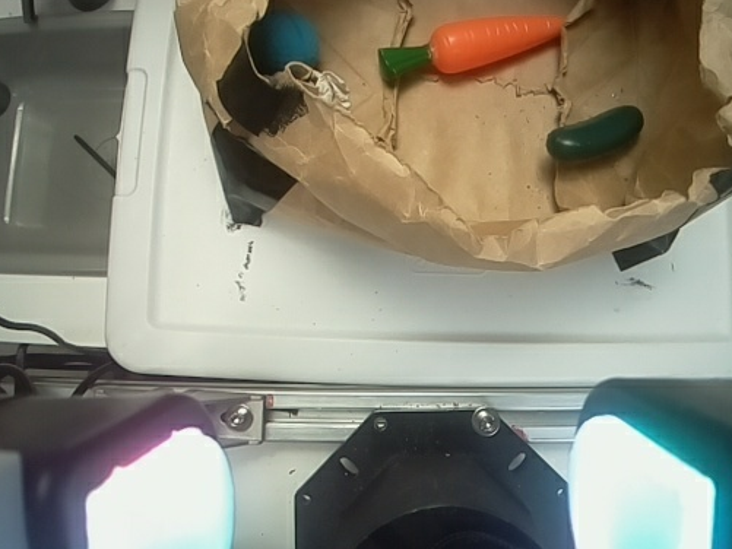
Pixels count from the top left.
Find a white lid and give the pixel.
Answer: <418, 307>
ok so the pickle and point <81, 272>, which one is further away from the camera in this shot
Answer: point <81, 272>
